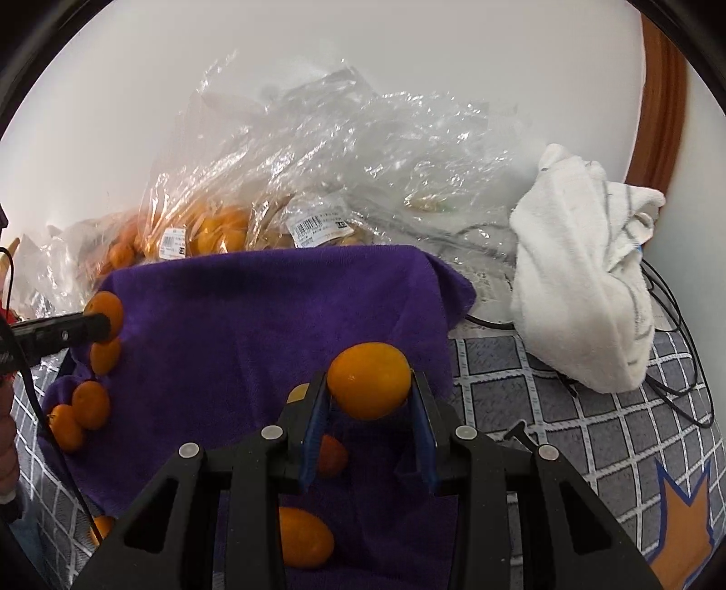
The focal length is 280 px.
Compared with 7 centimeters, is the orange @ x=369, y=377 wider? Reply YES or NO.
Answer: NO
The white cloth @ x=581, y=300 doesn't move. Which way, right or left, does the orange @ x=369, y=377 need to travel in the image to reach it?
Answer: right
